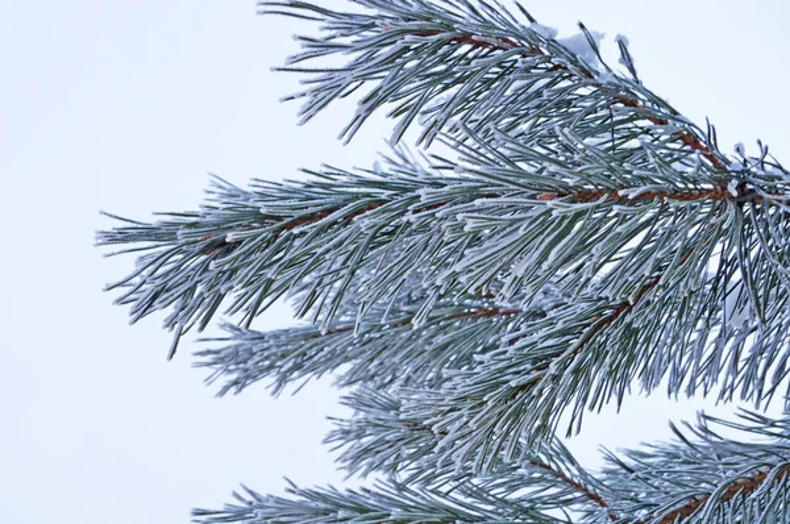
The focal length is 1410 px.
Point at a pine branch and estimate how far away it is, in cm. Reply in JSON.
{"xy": [366, 345], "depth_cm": 76.8}
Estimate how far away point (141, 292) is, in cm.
50.4
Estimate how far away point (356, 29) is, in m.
0.518
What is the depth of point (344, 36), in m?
0.518
